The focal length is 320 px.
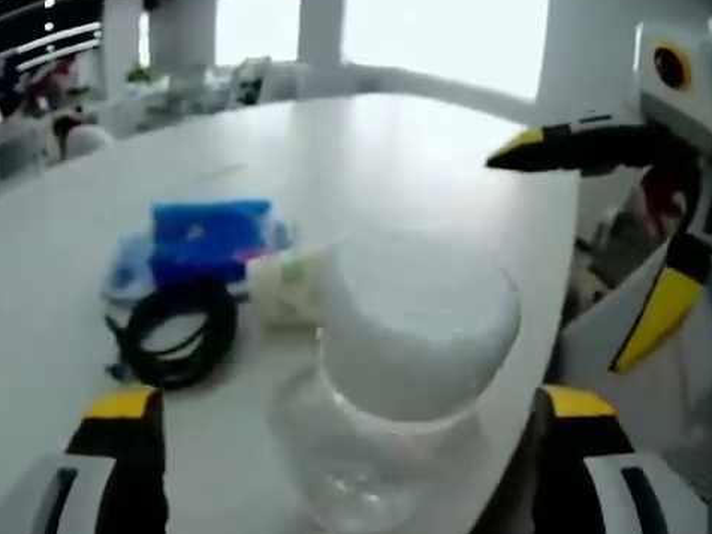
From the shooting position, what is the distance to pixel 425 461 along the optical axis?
0.578ft

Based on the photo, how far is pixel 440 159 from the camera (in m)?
0.676

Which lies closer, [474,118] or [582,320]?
[582,320]

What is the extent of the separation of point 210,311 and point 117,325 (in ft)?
0.285

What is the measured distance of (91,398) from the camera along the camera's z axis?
0.169 m

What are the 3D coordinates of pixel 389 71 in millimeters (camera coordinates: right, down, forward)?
(290, -1611, 2259)

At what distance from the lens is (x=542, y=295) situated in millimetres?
320

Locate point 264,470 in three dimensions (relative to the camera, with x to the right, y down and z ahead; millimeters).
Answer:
(-56, 127, 162)

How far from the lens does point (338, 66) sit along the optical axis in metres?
2.503

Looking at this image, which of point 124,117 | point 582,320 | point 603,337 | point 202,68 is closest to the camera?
point 603,337

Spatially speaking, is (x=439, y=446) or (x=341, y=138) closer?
(x=439, y=446)

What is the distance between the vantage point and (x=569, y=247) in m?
0.411

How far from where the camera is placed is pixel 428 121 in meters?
1.039

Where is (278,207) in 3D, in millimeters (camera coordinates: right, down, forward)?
(-108, -84, 432)

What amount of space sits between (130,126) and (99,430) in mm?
3160

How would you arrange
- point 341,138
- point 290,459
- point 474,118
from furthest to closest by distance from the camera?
point 474,118 → point 341,138 → point 290,459

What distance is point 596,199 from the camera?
4.903ft

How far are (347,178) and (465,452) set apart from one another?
0.455 meters

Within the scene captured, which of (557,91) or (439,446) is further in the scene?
(557,91)

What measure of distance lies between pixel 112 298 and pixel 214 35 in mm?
4773

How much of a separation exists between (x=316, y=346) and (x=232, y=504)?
0.140 meters

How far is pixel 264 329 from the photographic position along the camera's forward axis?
256mm

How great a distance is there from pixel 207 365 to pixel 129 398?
13.1 centimetres
